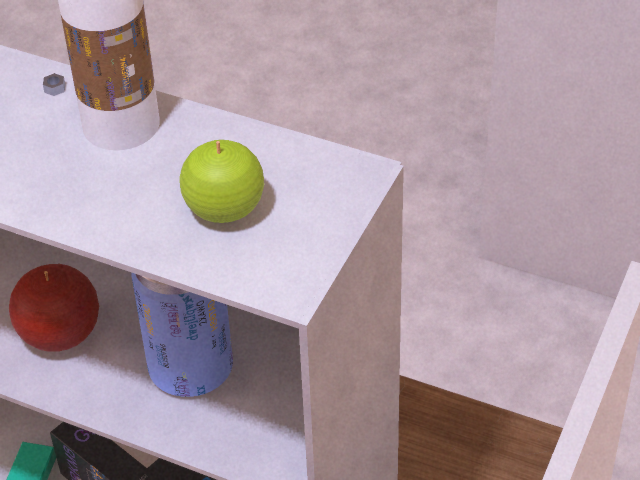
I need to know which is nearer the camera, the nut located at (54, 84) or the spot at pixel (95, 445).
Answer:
the nut located at (54, 84)
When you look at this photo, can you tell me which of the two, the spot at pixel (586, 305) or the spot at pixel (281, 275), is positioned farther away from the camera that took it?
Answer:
the spot at pixel (586, 305)
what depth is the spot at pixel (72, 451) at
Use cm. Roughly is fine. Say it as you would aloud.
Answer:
one hundred forty-two centimetres
